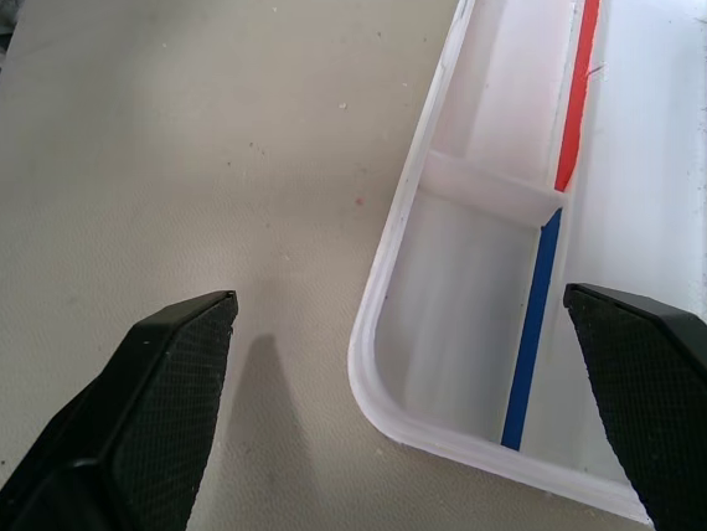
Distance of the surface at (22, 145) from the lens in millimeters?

131

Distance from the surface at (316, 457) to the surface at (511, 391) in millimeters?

47

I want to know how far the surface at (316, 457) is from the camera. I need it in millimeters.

106

